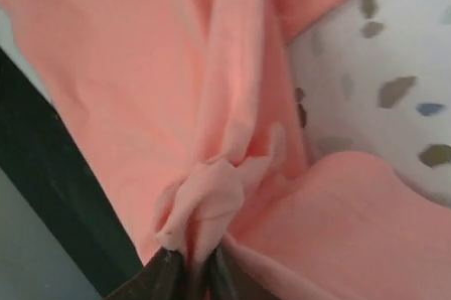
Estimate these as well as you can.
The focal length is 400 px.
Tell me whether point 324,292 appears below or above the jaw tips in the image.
Below.
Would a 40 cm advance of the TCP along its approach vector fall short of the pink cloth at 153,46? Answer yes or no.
No.
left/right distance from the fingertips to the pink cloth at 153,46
Left by 2.9 cm.
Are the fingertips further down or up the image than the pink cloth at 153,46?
Down.
